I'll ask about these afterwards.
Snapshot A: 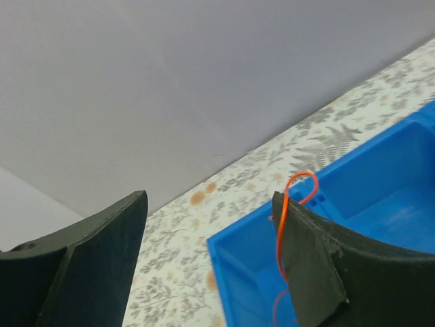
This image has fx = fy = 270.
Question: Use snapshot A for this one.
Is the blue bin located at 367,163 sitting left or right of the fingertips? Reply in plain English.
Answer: That's right.

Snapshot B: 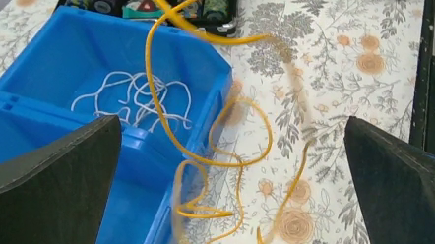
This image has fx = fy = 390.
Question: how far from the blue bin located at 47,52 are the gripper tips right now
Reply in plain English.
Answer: Approximately 41.8 cm.

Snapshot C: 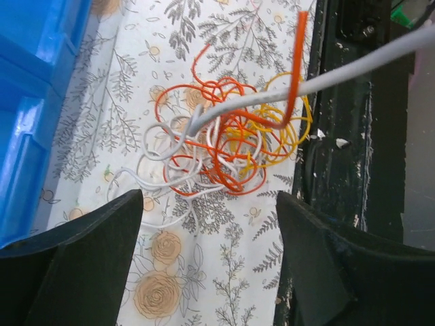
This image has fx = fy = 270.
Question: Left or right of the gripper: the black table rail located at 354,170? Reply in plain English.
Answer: Right!

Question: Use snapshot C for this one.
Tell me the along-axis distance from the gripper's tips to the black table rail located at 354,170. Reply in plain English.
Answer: Roughly 10.7 cm ahead of the tips.

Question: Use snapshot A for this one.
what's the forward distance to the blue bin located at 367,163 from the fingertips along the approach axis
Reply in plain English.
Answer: Roughly 13.2 cm ahead of the tips.

